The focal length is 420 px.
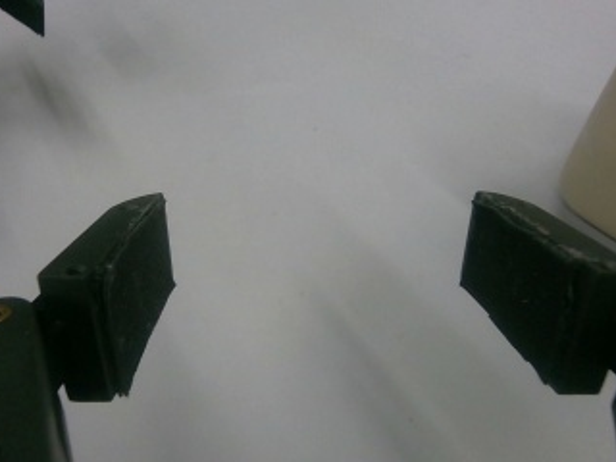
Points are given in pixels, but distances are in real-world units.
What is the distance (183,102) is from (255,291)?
158 millimetres

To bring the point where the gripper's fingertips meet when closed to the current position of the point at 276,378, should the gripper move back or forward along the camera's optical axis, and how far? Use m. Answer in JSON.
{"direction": "forward", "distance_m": 0.060}

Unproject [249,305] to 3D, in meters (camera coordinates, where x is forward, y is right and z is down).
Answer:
(0.193, -0.027, 0.034)

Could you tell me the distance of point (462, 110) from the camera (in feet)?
0.787

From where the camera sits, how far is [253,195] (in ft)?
0.749

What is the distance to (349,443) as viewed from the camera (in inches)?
6.09

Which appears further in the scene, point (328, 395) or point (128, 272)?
point (328, 395)

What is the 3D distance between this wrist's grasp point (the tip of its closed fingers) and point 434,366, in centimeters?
8.4

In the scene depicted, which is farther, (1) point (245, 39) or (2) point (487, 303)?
(1) point (245, 39)

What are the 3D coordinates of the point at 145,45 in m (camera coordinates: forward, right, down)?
(0.330, -0.132, -0.150)

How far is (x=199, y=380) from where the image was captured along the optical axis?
0.579 ft

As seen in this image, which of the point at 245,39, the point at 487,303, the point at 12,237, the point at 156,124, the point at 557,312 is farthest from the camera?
the point at 245,39

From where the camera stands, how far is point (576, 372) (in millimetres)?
77

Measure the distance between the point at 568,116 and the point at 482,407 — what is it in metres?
0.161

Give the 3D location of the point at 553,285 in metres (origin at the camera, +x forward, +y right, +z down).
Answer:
(0.077, 0.044, 0.010)

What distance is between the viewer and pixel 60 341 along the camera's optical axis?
0.226 ft

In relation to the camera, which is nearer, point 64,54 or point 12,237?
point 12,237

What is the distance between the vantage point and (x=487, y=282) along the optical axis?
96 millimetres

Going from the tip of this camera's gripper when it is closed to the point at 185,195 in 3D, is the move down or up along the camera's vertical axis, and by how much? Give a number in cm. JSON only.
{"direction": "up", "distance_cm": 2.7}

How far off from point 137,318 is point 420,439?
118 millimetres

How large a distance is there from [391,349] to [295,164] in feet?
0.376

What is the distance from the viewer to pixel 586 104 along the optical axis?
228 millimetres

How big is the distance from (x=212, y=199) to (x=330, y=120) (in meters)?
0.085

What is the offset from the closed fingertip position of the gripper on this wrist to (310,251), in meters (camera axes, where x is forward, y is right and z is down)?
(0.091, -0.002, 0.003)

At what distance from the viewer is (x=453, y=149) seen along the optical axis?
225mm

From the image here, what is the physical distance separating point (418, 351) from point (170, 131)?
202 mm

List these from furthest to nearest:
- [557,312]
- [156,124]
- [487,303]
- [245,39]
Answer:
1. [245,39]
2. [156,124]
3. [487,303]
4. [557,312]
